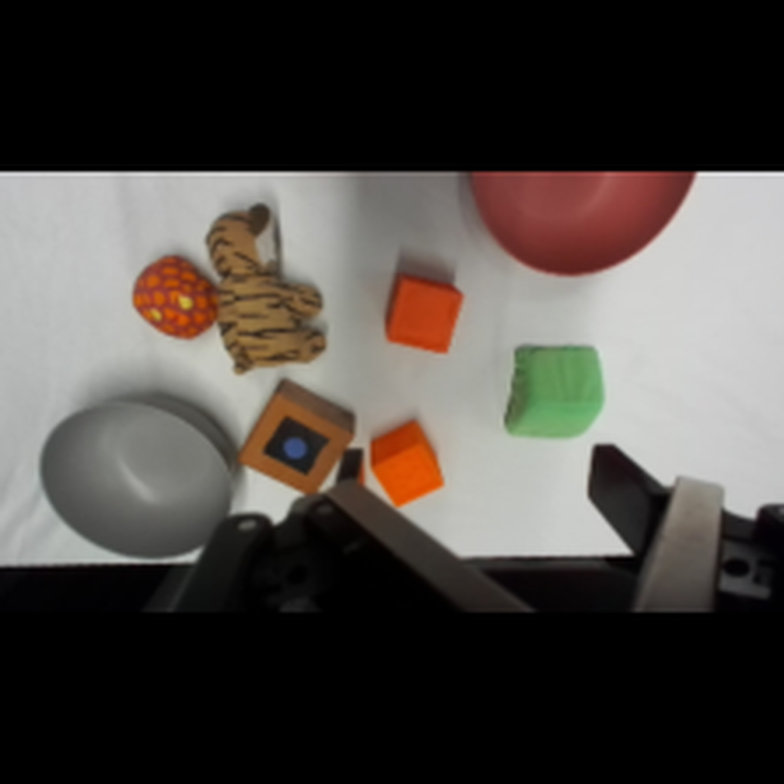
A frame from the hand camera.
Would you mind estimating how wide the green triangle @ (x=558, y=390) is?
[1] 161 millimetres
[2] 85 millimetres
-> [2]
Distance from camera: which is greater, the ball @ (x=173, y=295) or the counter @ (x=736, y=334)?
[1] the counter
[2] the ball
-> [1]
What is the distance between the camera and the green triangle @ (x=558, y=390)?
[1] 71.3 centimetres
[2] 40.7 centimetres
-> [2]
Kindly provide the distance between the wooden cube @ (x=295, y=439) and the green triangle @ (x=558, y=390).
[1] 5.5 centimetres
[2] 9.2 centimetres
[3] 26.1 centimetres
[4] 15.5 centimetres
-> [3]
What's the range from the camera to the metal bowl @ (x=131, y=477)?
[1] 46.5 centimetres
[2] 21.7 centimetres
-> [1]
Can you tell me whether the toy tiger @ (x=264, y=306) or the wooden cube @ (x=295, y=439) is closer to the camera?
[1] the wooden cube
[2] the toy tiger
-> [2]
